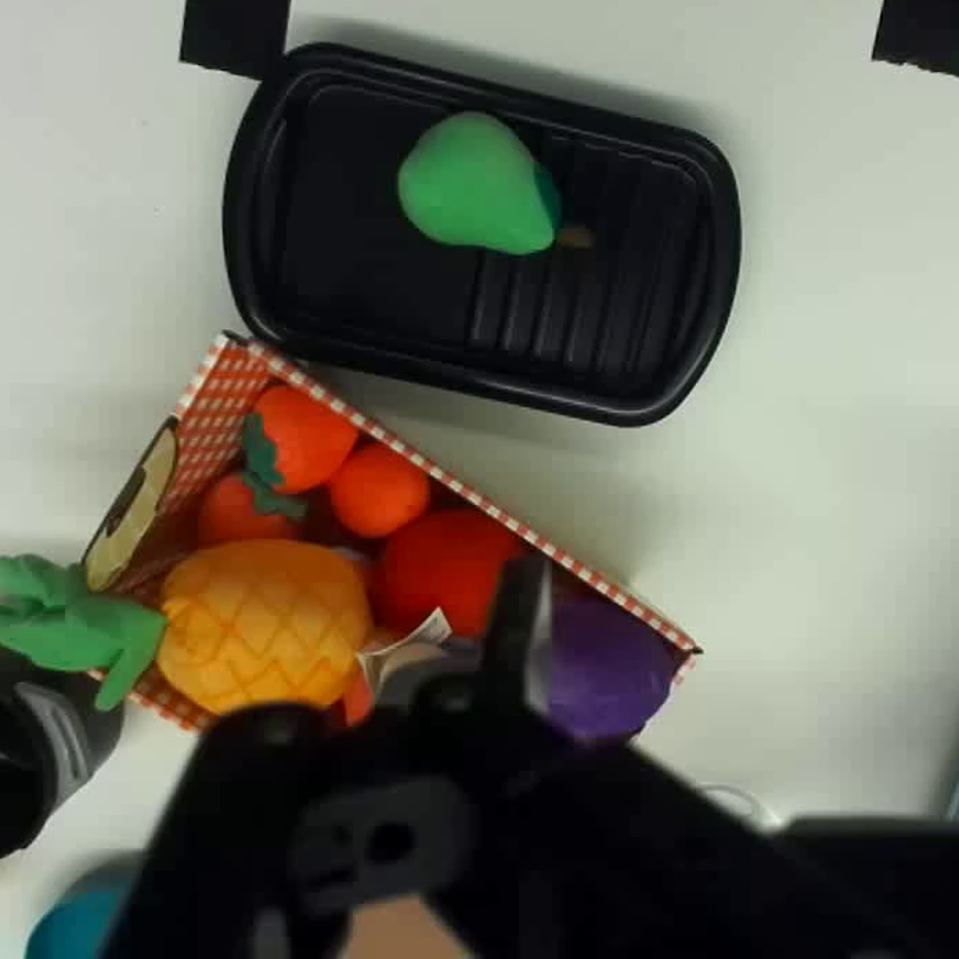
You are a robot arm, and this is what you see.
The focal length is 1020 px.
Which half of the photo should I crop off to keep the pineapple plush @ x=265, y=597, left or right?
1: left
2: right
2

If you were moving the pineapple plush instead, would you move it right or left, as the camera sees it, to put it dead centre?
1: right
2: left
1

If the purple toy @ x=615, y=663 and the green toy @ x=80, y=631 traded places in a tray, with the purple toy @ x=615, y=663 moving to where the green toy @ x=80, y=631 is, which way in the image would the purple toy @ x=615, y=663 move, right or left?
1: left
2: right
1

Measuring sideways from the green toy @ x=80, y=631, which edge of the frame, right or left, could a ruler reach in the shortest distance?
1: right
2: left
2

